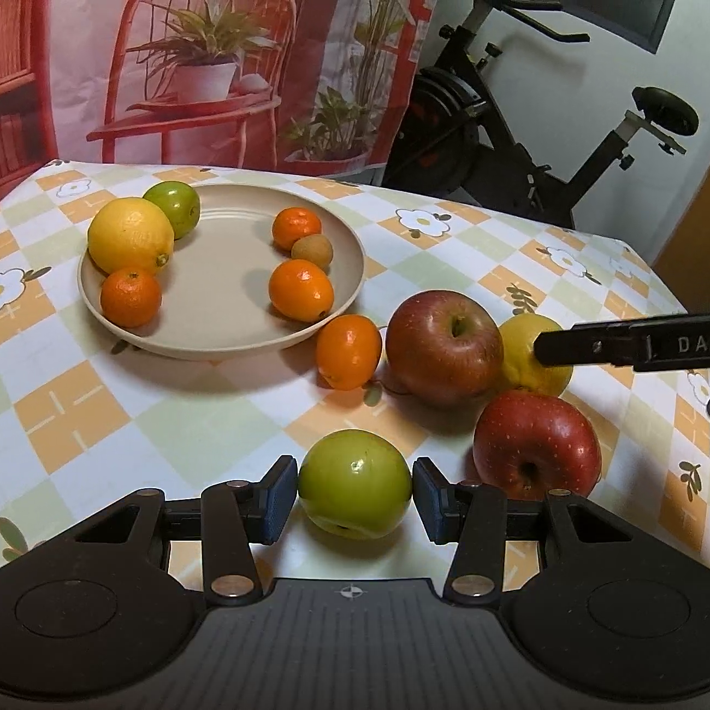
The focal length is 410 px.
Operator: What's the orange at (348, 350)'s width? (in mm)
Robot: 36 millimeters.
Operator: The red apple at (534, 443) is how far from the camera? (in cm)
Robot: 18 centimeters.
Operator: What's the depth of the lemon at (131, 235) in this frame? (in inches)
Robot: 9 inches.
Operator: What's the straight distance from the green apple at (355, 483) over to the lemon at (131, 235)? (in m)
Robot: 0.20 meters.
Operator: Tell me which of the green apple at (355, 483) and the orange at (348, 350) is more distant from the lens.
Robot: The orange.
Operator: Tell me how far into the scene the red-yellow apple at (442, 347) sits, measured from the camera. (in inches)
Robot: 8 inches.
